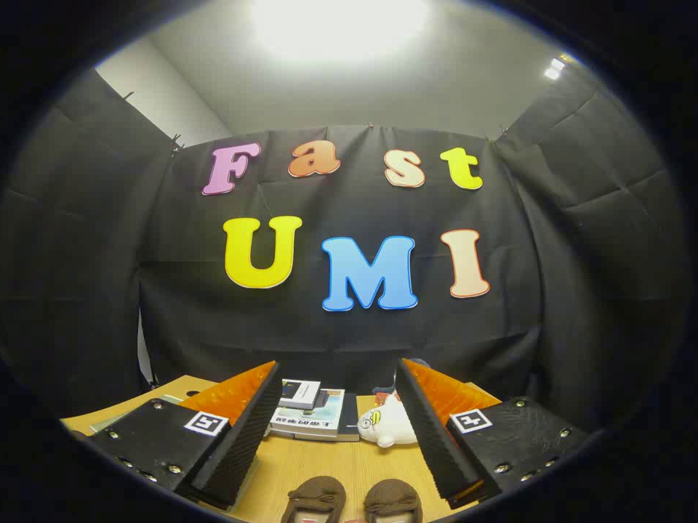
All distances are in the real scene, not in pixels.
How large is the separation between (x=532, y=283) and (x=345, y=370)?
88.4 cm

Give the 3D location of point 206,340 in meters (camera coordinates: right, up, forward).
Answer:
(-0.587, -0.370, 0.812)

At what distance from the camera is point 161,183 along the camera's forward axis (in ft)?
3.158

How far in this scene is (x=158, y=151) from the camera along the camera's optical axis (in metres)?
0.882

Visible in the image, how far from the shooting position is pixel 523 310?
77.7 cm

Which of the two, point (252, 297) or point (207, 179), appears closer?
point (252, 297)

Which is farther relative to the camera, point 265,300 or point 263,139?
point 263,139

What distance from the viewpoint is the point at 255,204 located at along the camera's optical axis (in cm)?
96.3

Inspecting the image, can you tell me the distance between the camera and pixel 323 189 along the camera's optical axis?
97.9 centimetres

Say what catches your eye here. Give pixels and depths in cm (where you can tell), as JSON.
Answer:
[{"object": "wooden table", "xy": [334, 465]}, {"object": "white plush toy", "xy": [385, 426], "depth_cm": 39.9}, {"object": "black cloth wall", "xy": [341, 334], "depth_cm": 83.9}]

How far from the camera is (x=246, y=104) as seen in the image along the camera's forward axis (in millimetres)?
1798

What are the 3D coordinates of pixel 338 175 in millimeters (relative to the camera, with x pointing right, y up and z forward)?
(-44, 439, 997)

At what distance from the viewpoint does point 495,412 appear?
0.064 meters

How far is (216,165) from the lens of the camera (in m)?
1.011

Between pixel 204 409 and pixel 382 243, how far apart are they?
34.77 inches

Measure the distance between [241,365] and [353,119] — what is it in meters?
2.599

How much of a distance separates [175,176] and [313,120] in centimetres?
175.4

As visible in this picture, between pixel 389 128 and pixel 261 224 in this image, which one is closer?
pixel 261 224
